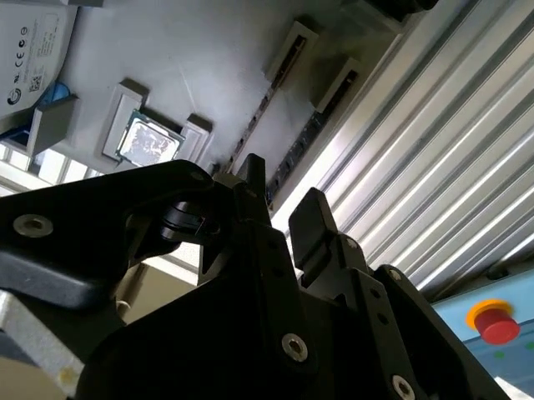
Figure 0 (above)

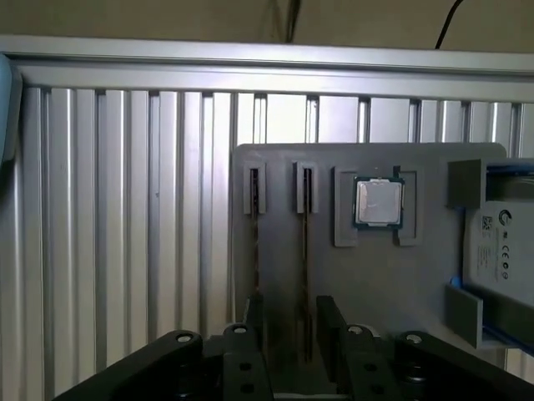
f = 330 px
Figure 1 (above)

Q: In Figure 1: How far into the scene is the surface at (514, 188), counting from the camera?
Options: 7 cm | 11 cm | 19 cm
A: 19 cm
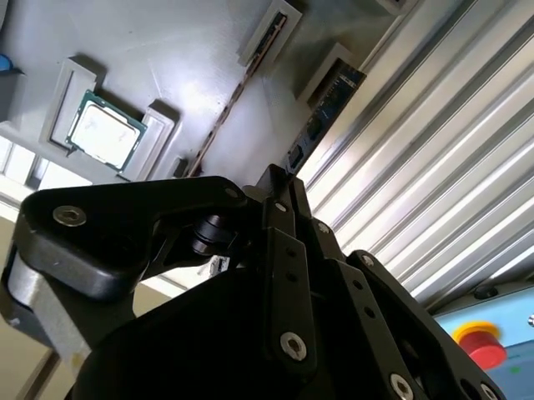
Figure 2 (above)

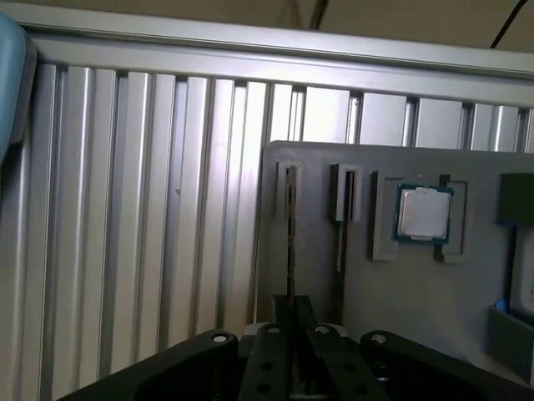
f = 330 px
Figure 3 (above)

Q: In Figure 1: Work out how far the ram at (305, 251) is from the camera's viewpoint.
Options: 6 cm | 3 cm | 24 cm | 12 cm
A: 24 cm
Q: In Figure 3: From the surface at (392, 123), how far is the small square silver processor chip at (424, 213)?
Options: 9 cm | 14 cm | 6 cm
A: 6 cm
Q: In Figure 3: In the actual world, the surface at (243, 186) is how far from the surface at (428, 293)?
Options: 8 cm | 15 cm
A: 15 cm
